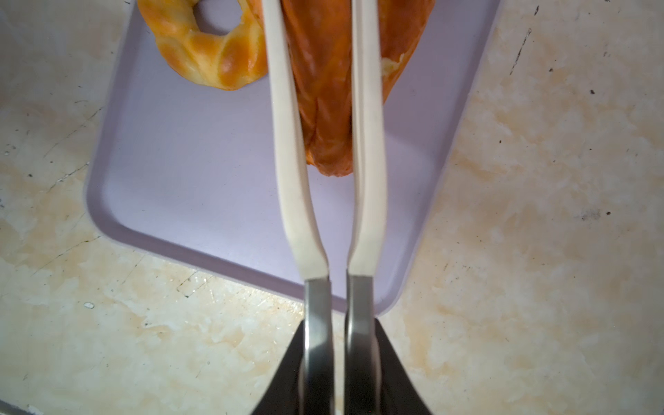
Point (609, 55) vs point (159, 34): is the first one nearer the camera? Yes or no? No
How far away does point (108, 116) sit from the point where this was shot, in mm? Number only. 186
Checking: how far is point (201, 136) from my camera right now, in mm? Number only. 192
